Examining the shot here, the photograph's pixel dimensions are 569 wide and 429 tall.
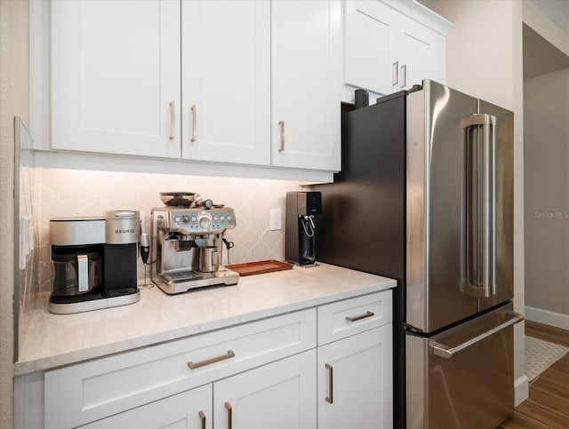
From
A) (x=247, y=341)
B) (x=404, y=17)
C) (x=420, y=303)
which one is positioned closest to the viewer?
(x=247, y=341)

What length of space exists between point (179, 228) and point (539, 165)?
3.88m

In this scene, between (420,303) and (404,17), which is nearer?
(420,303)

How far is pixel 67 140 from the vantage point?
109 cm

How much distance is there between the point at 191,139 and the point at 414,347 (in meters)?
1.32

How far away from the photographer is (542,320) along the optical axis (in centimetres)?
346

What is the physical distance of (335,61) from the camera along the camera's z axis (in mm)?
1717

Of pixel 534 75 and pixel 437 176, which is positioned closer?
pixel 437 176

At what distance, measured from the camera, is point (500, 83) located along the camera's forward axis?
2068 mm

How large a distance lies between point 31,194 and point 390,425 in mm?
1734

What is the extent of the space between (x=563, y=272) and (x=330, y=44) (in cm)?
342

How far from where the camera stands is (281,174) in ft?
5.33

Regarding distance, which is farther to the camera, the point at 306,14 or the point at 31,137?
the point at 306,14

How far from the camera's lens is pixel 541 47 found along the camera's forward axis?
2.77 meters

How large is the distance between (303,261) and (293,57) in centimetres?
108

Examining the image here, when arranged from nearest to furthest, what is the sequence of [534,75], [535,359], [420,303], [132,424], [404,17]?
[132,424] < [420,303] < [404,17] < [535,359] < [534,75]

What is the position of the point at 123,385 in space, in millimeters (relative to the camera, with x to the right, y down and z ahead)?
(-444, 469, 900)

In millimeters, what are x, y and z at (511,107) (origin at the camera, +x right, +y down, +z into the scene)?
(1402, -658, 2021)

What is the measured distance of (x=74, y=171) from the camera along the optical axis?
1.37 meters

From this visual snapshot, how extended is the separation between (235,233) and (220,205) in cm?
39

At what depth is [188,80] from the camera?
1.30 metres

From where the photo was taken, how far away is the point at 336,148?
175 centimetres

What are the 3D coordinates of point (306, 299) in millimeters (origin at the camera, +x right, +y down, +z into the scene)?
(83, 325, 1248)
